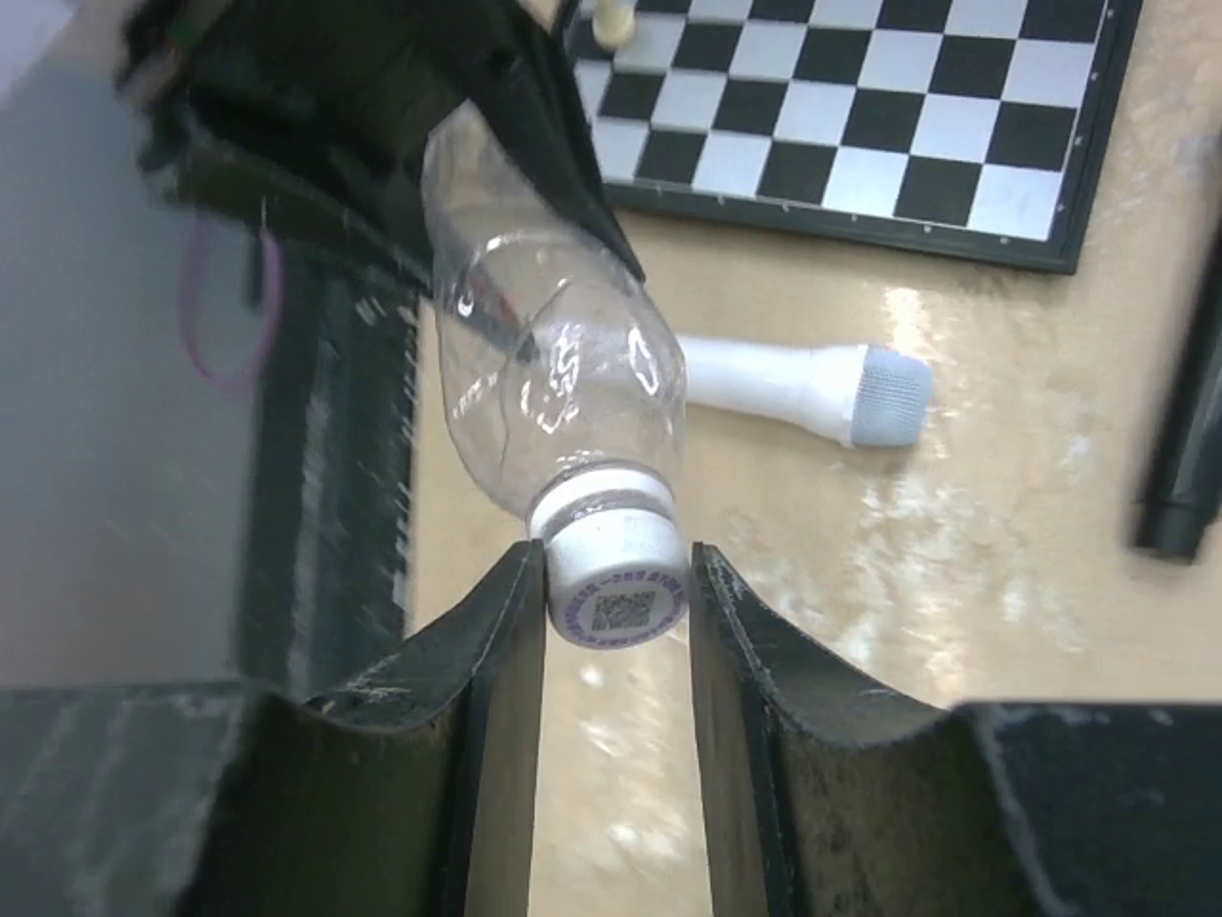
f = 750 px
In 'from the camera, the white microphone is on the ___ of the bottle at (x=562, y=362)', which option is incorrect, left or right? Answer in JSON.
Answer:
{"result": "left"}
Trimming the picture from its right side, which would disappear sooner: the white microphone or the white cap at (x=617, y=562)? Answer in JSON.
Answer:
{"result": "the white microphone"}
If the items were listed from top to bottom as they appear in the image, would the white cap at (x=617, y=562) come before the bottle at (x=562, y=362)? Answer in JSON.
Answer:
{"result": "no"}
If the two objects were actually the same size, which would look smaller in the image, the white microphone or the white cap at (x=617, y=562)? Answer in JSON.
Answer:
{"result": "the white microphone"}
